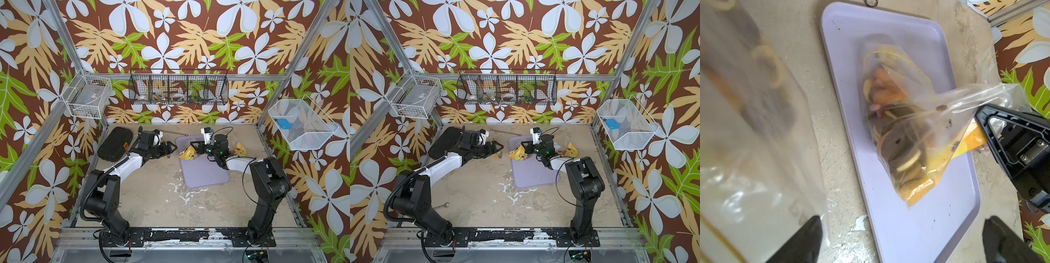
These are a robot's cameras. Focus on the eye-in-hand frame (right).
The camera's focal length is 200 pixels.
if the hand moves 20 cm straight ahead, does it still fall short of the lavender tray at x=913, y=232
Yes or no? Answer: no
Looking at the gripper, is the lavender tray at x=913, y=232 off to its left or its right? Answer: right
